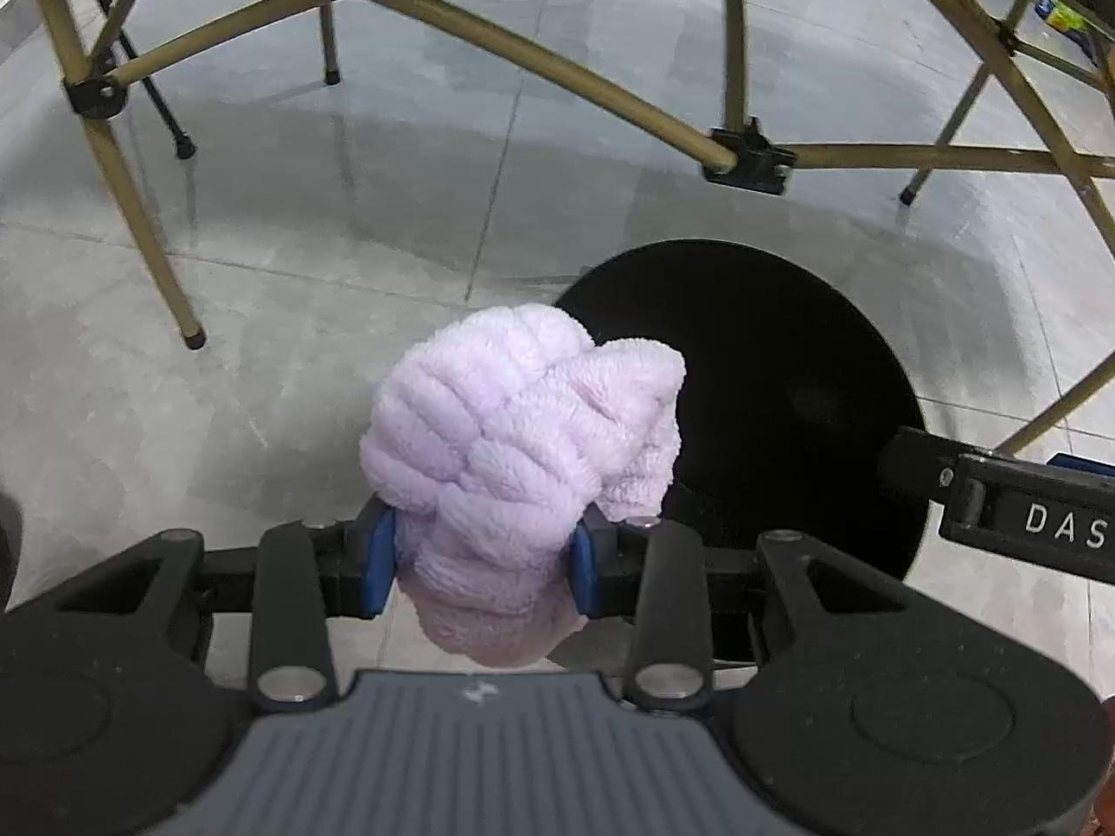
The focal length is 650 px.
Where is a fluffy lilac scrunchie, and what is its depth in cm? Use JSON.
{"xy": [503, 424], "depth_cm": 12.7}
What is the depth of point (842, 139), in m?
0.824
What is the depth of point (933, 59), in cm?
103.2
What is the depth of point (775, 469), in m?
0.410
